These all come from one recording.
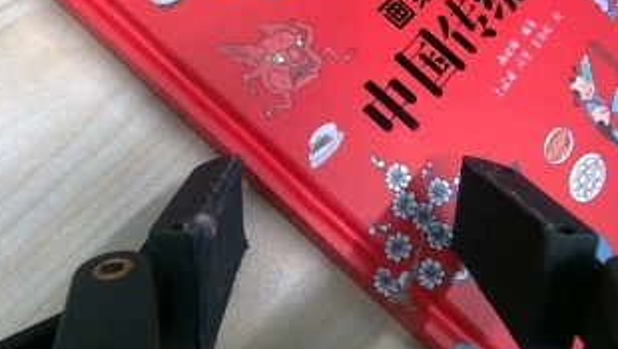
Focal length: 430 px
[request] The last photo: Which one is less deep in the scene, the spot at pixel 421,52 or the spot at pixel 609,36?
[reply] the spot at pixel 421,52
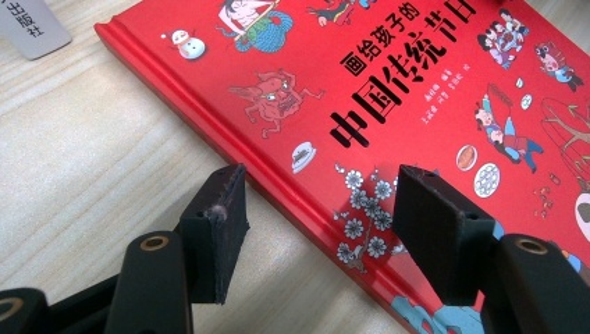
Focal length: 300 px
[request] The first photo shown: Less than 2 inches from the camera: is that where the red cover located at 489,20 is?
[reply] no
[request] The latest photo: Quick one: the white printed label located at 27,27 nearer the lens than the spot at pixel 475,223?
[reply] no
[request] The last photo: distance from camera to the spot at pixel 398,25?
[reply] 5.5 inches
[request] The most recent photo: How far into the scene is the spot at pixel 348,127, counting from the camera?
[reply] 4.6 inches
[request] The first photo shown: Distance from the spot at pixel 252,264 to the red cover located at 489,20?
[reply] 4.0 inches
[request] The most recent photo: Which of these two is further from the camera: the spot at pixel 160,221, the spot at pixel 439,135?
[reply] the spot at pixel 439,135
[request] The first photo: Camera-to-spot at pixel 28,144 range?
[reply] 4.1 inches
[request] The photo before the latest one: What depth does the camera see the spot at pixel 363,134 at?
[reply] 3.9 inches
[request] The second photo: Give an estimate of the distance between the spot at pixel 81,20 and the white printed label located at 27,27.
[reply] 0.7 inches
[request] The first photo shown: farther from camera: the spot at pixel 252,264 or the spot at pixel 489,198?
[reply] the spot at pixel 252,264
